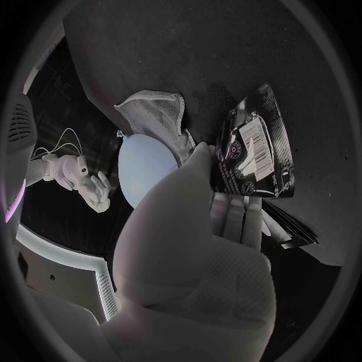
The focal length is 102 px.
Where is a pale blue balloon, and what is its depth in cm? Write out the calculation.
Location: (147, 170)
Opposite edges: (119, 182), (161, 142)
Size in the image = √((161 - 119)² + (182 - 142)²) = 58 px
Real size ≈ 14.0 cm
Depth = focal length · real size / size in the image = 102 · 14.0 / 58 = 24.6 cm
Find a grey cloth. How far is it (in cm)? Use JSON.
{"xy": [154, 109], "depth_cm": 15.6}
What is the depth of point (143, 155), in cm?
22.9
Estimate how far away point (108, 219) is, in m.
1.196
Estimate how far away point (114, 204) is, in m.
1.214
